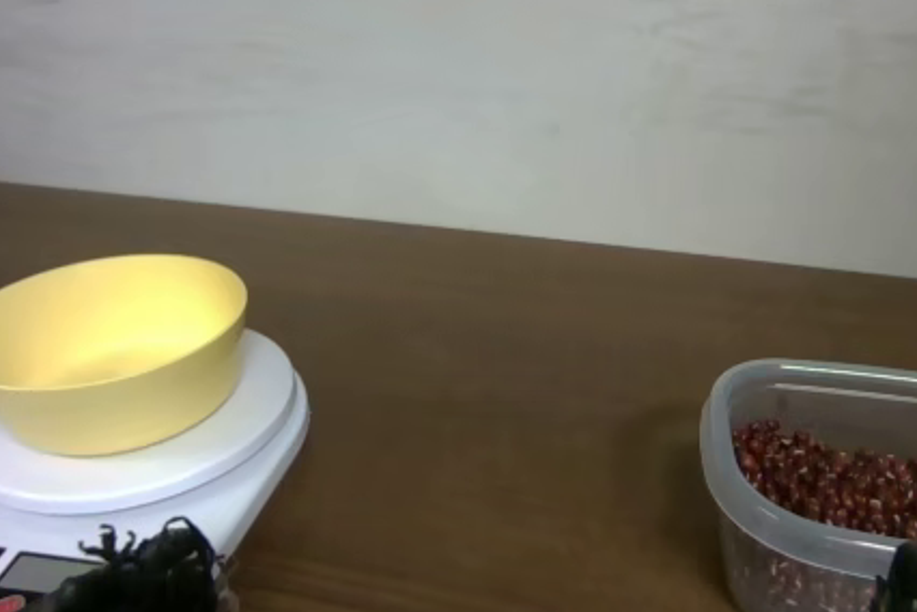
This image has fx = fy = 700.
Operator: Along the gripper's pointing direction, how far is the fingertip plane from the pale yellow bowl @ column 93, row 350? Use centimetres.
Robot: 24.7
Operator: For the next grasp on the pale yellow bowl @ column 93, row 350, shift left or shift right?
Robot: left
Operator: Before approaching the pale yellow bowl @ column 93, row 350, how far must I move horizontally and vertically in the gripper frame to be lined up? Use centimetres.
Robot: left 24.1, then down 9.5
